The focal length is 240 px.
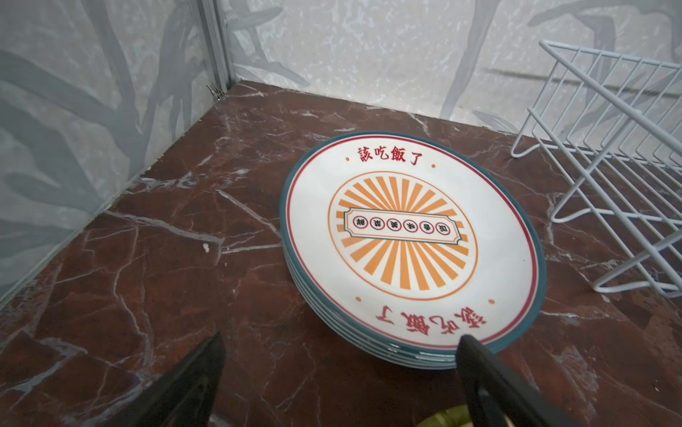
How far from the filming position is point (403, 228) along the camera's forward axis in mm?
198

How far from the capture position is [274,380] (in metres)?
0.144

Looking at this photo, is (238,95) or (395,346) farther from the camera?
(238,95)

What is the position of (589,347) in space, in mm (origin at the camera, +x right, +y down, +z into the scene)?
(187, 94, 179)

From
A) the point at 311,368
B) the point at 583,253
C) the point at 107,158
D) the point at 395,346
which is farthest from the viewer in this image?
the point at 107,158

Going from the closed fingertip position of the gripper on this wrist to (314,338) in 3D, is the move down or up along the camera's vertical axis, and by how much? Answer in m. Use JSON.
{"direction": "down", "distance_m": 0.029}

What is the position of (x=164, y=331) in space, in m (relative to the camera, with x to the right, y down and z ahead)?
(-0.113, 0.071, 0.154)

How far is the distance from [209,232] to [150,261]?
0.044m

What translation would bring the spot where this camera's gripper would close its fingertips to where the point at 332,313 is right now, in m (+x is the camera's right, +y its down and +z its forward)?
(-0.004, 0.002, 0.039)

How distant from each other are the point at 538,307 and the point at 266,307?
177mm

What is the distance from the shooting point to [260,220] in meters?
0.217

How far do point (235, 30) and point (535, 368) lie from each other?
0.521m

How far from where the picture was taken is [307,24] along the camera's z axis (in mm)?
360

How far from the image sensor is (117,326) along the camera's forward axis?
15.3 cm

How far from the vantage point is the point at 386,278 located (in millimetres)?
168

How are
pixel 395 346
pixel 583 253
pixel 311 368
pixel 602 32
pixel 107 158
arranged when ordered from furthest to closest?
1. pixel 602 32
2. pixel 107 158
3. pixel 583 253
4. pixel 311 368
5. pixel 395 346

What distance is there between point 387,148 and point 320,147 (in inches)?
2.91

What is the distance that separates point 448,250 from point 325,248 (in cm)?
9.8

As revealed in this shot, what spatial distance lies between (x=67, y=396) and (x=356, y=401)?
15.8 cm

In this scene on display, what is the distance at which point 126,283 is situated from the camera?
0.170 m

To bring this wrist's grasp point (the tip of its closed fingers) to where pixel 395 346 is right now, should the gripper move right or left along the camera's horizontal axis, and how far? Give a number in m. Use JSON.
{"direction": "right", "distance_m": 0.029}

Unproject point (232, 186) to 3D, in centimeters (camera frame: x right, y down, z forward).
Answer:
(-10.8, -2.4, 23.9)

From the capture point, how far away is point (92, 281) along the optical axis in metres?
0.168

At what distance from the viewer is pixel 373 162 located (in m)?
0.243

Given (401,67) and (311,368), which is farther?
(401,67)

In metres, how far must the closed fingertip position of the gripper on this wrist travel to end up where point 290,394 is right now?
0.073

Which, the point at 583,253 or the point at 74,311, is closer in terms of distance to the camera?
the point at 74,311
